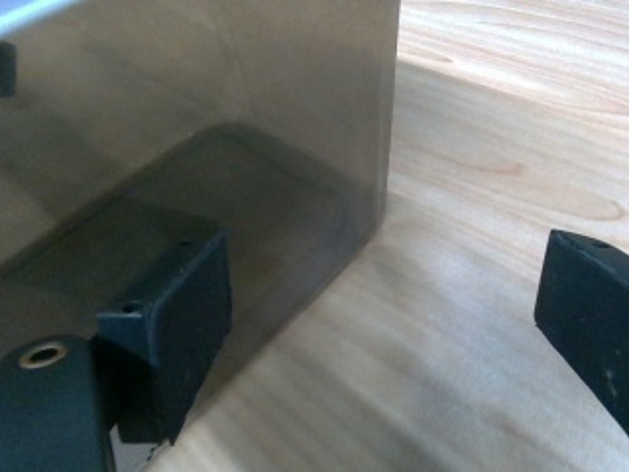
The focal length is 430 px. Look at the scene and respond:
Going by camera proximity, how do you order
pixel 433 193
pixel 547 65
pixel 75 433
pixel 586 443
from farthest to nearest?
pixel 547 65 → pixel 433 193 → pixel 586 443 → pixel 75 433

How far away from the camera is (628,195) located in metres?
0.160

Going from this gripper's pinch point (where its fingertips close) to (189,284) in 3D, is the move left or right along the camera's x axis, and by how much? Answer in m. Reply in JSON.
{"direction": "left", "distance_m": 0.038}

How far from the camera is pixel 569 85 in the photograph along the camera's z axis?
0.208 meters

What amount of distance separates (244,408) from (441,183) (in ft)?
0.387

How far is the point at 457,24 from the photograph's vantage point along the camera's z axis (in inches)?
10.35

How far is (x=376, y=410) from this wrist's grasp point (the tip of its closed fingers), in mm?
50

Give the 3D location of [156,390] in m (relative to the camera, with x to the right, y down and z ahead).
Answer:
(-0.025, 0.024, 0.068)

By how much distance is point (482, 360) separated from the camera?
5.21 inches

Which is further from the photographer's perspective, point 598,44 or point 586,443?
point 598,44

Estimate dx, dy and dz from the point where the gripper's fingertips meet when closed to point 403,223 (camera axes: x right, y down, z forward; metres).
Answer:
(0.021, -0.012, 0.061)

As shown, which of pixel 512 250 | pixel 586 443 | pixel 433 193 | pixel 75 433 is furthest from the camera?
pixel 433 193

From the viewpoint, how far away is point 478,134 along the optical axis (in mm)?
197

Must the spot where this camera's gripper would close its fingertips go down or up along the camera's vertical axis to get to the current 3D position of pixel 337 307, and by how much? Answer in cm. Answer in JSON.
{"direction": "down", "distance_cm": 1.9}

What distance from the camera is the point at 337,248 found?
0.166m

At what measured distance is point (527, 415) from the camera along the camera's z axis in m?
0.120

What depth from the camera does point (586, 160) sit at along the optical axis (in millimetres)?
175

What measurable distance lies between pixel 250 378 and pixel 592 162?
0.164 metres

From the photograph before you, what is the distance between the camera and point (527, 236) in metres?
0.157

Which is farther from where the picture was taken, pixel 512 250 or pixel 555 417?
pixel 512 250

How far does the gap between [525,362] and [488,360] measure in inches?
0.44

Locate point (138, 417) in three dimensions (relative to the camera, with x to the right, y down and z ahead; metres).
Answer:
(-0.028, 0.029, 0.070)

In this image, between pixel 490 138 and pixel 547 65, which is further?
pixel 547 65

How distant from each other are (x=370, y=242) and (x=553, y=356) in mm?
75

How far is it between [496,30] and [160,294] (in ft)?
0.860

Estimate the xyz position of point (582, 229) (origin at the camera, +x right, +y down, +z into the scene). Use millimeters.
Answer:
(102, -3, 155)
